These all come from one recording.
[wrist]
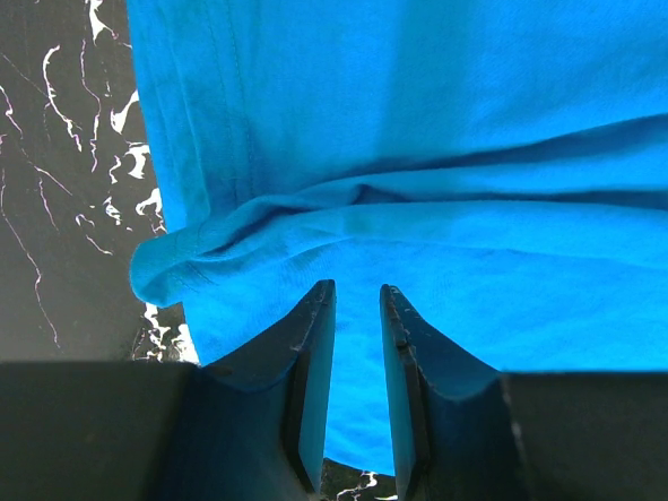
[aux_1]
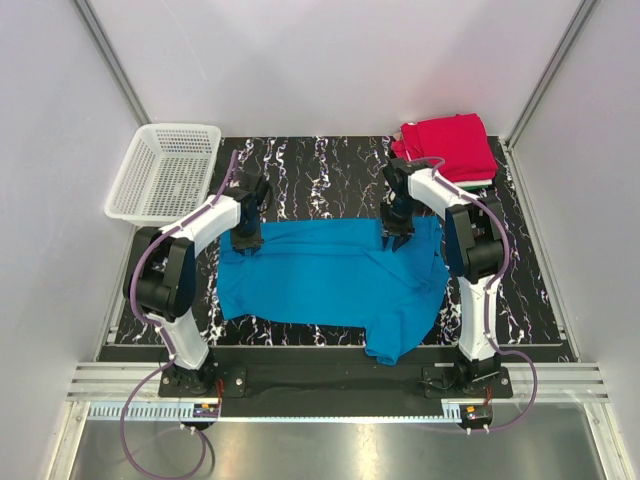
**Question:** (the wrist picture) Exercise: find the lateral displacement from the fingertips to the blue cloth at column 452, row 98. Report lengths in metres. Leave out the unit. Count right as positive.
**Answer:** 0.030

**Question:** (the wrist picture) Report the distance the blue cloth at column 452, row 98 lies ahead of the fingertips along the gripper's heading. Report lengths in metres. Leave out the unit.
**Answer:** 0.043

